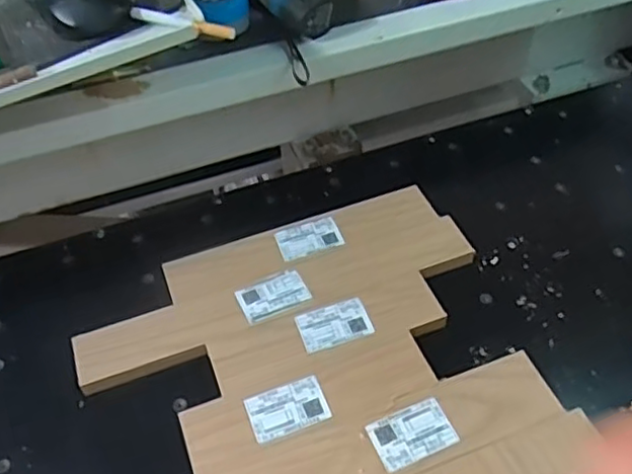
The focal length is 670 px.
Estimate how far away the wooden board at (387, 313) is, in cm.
56.9
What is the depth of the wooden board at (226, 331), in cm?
59.5
